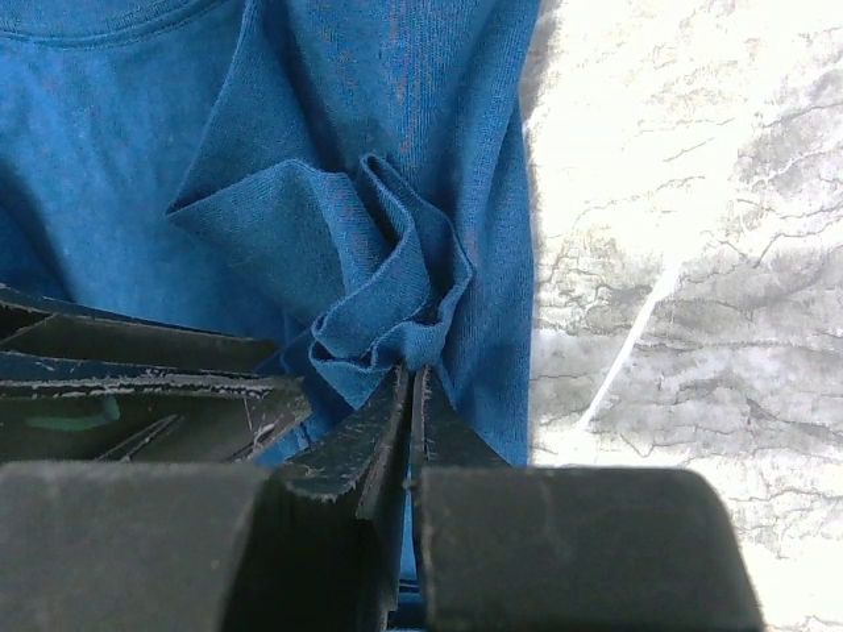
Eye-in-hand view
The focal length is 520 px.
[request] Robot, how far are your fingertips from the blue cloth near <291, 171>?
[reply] That's about 65 mm.
